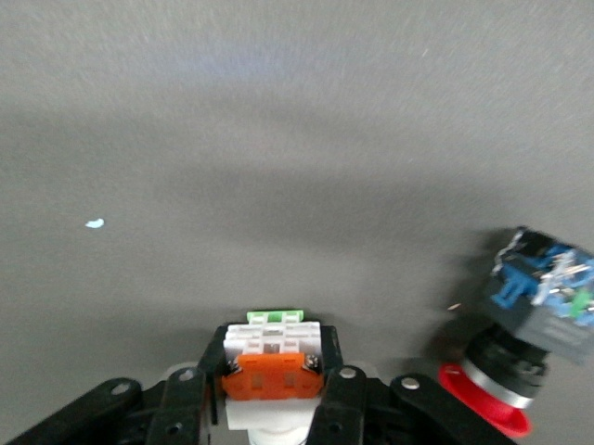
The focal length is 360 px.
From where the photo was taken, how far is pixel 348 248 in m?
0.149

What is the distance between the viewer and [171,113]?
13.0cm

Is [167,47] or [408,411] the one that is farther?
[167,47]

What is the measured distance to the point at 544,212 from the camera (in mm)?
147

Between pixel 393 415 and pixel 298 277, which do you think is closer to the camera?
pixel 393 415

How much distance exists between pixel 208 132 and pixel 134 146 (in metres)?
0.028

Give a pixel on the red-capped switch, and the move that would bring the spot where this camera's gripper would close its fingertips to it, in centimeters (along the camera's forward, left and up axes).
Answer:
(521, 342), offset (-3.4, -9.1, 2.0)

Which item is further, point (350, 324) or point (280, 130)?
point (350, 324)

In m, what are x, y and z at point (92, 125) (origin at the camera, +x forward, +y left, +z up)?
(0.131, 0.076, 0.037)

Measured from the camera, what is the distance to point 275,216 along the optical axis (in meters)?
0.144

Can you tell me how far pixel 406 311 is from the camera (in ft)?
0.524

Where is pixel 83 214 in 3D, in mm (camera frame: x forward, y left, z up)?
(141, 85, 5)

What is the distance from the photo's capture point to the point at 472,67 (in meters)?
0.129

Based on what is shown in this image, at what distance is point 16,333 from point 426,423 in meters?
0.170

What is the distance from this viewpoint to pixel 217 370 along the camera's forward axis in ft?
0.418

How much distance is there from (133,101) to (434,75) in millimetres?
109

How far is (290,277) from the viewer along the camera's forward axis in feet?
0.501

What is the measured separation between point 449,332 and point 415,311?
20 mm
